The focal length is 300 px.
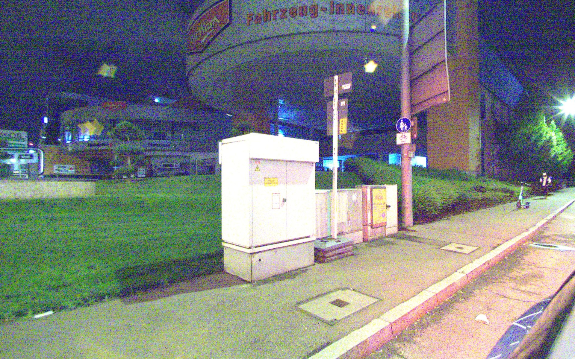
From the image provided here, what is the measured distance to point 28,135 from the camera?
5062 cm

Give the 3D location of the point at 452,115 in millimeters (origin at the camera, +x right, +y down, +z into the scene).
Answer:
(14085, -4903, 24743)

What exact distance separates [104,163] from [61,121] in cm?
970

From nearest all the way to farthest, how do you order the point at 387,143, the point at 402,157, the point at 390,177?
the point at 390,177, the point at 387,143, the point at 402,157

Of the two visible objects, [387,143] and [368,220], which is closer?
[368,220]

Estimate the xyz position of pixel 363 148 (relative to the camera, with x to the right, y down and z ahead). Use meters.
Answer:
(12.69, -4.26, 47.41)

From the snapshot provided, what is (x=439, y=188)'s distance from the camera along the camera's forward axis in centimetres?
1055

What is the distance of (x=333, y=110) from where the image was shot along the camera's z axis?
532 centimetres

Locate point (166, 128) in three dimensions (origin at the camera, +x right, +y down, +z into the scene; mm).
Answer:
(-23423, -9154, 59342)

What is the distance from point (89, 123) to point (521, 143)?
61935 mm

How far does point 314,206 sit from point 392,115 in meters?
46.8

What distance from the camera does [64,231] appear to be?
15.8ft

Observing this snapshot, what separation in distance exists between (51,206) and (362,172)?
12.6 m

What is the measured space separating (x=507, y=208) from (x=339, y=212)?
11.5 metres

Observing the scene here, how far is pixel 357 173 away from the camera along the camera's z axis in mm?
15935

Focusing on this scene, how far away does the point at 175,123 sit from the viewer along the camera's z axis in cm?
5578

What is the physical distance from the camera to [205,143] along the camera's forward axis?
52.0m

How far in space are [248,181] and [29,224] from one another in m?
3.86

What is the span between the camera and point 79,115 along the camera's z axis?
161 feet

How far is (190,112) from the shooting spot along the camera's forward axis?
50.5 m

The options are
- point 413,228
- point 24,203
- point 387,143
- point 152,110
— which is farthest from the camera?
point 152,110

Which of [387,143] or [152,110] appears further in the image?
[152,110]
